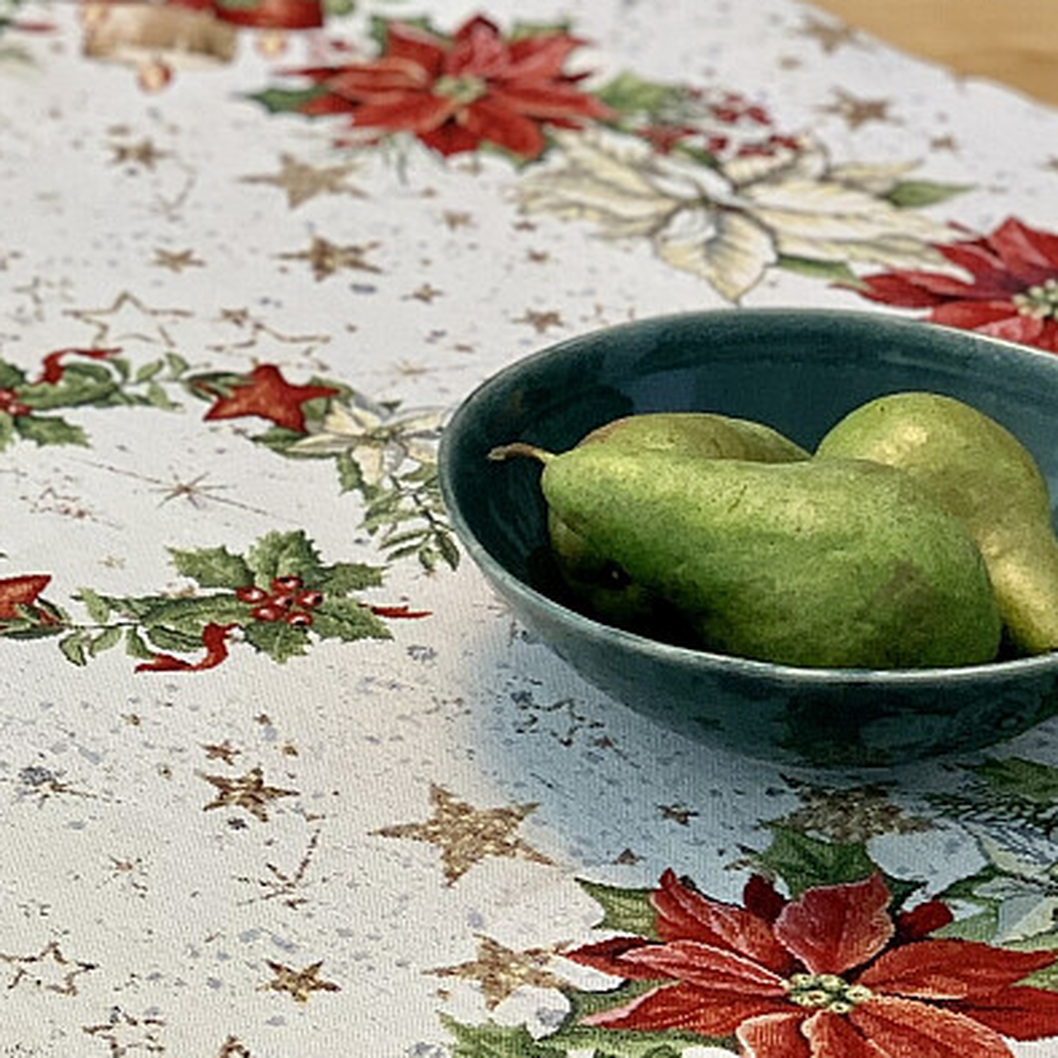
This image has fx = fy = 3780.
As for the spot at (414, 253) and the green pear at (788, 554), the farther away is the spot at (414, 253).
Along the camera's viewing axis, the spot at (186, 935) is 35 inches out.
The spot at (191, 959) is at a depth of 35 inches.
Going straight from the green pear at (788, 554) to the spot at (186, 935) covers 7 inches.
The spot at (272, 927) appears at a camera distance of 35 inches.
